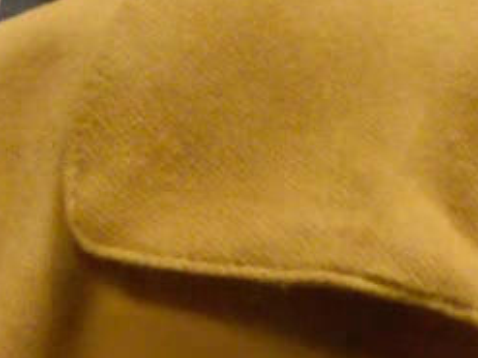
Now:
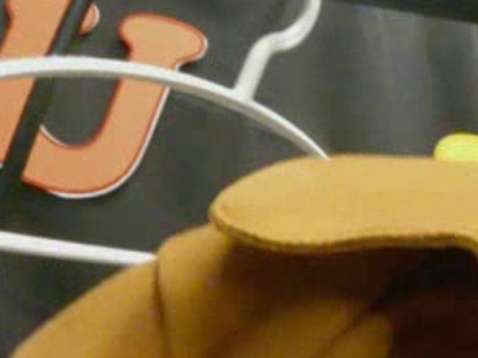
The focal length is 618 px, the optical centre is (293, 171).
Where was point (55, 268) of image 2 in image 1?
hidden
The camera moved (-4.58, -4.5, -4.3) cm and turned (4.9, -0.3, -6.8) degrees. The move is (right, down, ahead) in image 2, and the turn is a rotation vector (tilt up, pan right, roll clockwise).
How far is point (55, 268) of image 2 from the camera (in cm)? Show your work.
Same point in image 1: hidden, so can't triangulate
Depth: about 71.7 cm
